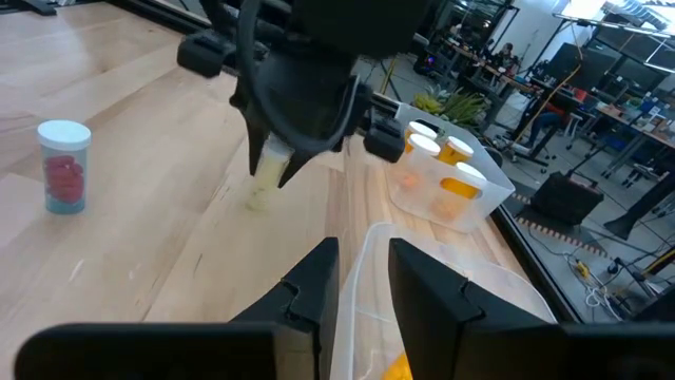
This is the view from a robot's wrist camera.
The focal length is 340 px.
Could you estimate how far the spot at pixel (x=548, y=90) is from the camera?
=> I'd say 3804 millimeters.
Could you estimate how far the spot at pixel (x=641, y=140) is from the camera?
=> I'd say 3688 millimeters.
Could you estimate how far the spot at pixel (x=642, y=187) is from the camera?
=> I'd say 3768 millimeters.
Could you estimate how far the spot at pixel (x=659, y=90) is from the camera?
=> I'd say 3507 millimeters.
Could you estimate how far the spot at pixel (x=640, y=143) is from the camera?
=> I'd say 3703 millimeters.
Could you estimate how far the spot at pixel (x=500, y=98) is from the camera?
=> I'd say 4099 millimeters.
